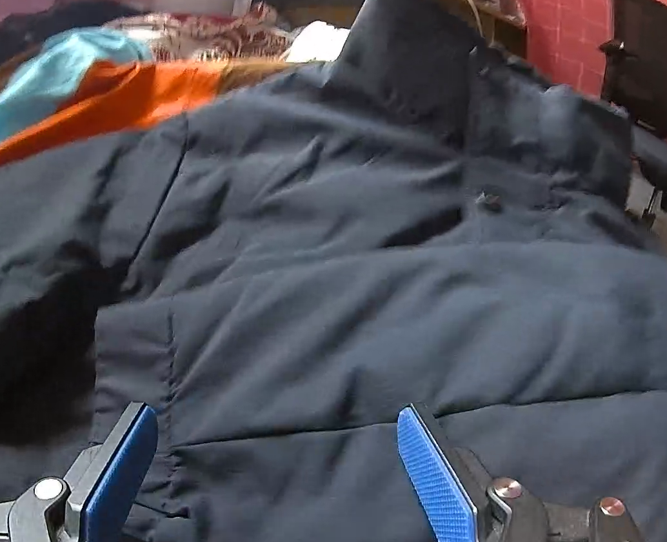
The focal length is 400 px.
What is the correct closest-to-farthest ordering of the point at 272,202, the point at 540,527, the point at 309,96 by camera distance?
1. the point at 540,527
2. the point at 272,202
3. the point at 309,96

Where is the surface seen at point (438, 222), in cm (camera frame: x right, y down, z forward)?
(5.5, -2.5, 20.1)

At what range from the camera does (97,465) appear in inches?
2.70

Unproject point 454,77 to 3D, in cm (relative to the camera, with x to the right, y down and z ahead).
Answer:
(8.1, -12.4, 22.5)

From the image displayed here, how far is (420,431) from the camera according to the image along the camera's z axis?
0.096m

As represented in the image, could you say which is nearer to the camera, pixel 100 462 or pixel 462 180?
pixel 100 462

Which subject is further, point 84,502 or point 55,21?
point 55,21

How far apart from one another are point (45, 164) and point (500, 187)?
28.9 centimetres

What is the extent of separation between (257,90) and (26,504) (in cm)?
27.6

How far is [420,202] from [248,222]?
0.092 m

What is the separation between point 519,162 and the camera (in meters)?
0.225

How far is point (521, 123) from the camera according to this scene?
22.8 cm

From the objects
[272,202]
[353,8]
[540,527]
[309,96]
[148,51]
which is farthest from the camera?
[353,8]

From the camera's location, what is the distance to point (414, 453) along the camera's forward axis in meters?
0.097

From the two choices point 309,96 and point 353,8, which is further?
point 353,8

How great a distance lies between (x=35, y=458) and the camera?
0.410 ft

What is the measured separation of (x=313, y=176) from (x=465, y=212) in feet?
0.283

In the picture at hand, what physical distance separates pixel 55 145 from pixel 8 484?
261 mm

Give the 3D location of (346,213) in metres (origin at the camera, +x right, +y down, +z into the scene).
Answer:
(0.007, -0.029, 0.200)

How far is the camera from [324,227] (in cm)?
19.8

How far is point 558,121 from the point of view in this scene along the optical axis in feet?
0.747

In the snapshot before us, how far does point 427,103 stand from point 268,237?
0.130 metres

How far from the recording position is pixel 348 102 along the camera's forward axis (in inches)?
9.42
